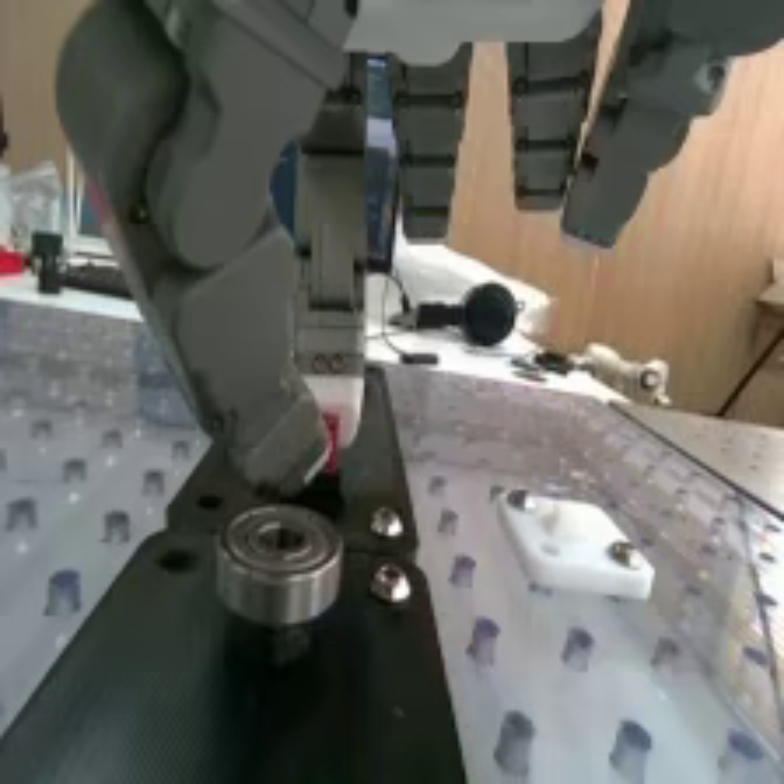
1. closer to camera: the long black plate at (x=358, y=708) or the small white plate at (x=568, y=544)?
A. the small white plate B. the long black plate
B. the long black plate
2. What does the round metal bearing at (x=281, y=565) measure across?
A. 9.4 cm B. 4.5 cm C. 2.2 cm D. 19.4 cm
C. 2.2 cm
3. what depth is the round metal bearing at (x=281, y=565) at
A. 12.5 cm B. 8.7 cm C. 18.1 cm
B. 8.7 cm
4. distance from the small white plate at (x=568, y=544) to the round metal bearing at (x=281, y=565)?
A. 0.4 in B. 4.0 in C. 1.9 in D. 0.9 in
B. 4.0 in
